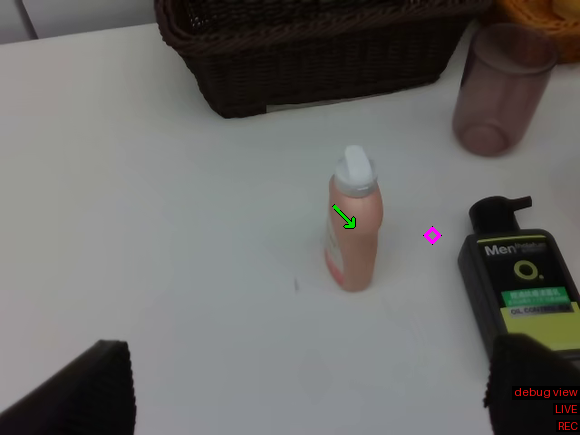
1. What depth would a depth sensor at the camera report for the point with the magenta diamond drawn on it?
Roughly 449mm from the viewpoint.
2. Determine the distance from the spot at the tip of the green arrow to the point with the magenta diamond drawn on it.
That's roughly 119mm.
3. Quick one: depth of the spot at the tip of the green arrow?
357mm, roughly.
